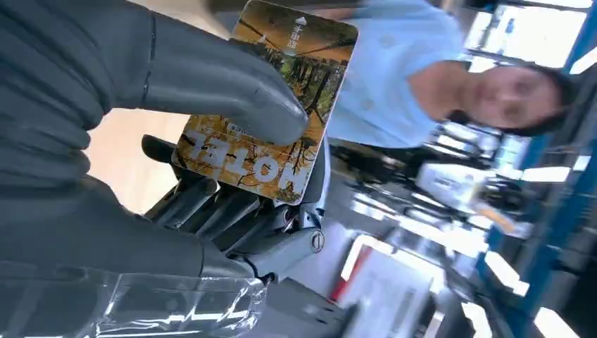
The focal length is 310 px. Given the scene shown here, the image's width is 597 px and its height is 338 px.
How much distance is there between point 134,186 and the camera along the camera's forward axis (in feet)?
1.22

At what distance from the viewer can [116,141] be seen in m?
0.33

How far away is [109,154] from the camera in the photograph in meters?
0.33

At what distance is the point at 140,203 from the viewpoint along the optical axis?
39.0cm

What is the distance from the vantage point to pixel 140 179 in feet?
1.23

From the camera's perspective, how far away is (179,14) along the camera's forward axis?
0.33 metres
